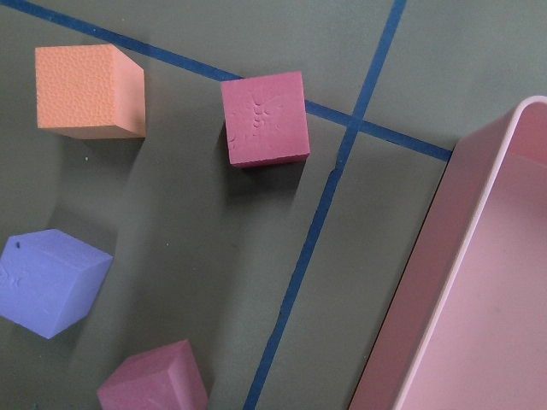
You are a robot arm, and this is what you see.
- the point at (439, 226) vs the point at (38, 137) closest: point at (439, 226)
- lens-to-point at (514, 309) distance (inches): 13
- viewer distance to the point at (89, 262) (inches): 13
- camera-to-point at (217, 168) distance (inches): 14
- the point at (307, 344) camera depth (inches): 14
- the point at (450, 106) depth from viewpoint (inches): 13
